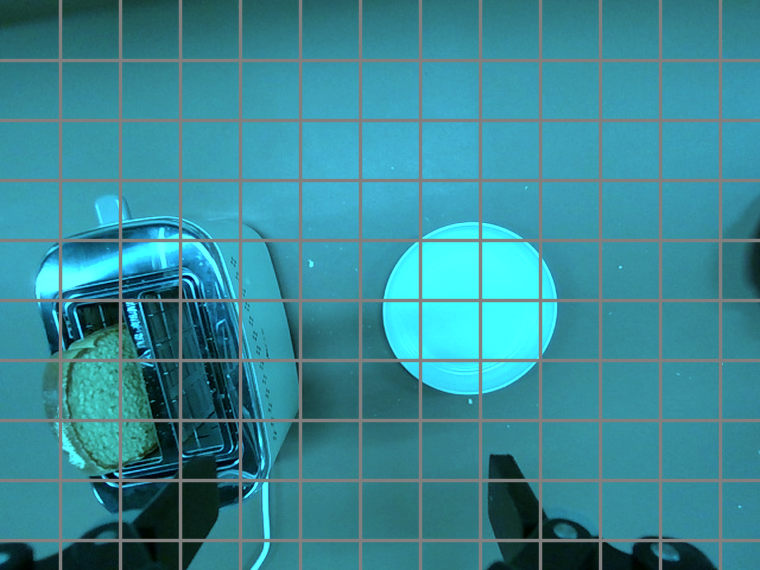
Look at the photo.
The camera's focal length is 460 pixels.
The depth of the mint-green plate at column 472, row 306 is 54.2 cm.
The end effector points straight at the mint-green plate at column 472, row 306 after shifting 11.3 cm right and 0.9 cm up.
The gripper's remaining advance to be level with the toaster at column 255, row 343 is 23.3 cm.
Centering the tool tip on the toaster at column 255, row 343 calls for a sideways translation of 10.0 cm left.
